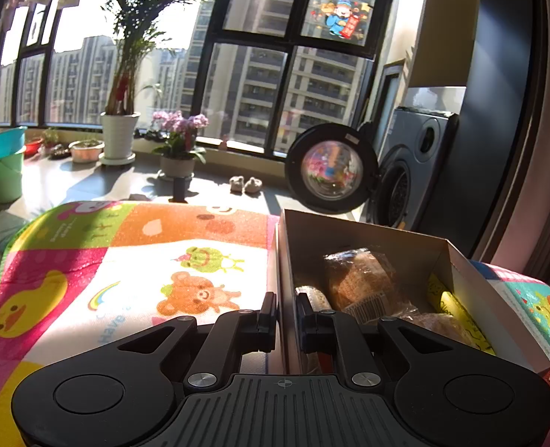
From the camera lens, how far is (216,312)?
0.694 ft

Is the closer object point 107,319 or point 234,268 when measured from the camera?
point 107,319

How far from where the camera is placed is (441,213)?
82.5 centimetres

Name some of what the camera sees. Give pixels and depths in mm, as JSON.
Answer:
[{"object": "cardboard box", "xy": [361, 233], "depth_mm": 258}]

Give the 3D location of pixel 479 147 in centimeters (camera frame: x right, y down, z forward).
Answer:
(60.8, -23.5, 64.8)

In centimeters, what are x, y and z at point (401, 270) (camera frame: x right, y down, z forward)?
(13.5, 5.0, 27.5)

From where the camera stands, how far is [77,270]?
0.273 meters

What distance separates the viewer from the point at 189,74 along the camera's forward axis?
6.712 ft

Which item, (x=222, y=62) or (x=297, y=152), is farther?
(x=222, y=62)

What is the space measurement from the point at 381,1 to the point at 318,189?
1.510 metres

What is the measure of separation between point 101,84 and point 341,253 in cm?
292.6

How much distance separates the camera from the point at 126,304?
8.03 inches

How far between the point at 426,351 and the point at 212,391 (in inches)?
2.51

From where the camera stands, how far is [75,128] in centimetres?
215.3

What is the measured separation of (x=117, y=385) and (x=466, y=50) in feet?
5.943

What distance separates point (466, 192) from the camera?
27.39 inches

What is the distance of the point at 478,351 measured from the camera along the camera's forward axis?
0.190 ft

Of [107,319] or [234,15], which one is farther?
[234,15]
